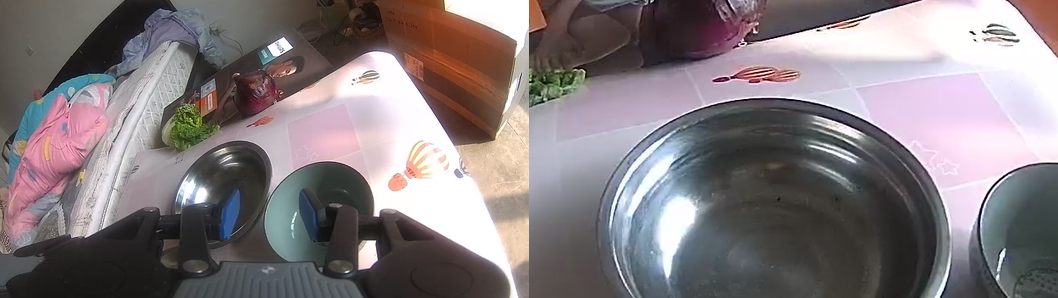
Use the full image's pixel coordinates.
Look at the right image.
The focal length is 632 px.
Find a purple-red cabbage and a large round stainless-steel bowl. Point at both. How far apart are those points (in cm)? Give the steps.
Purple-red cabbage: at (708, 13), depth ≈ 46.5 cm
Large round stainless-steel bowl: at (776, 237), depth ≈ 33.7 cm
Difference in the image plane ≈ 17.4 cm
Depth difference = 46.5 - 33.7 = 12.8 cm
Straight-line distance = √(difference in the image plane² + depth difference²) = √(17.4² + 12.8²) = 21.6 cm
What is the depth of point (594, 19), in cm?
54.5
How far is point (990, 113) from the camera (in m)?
0.434
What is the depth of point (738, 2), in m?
0.470
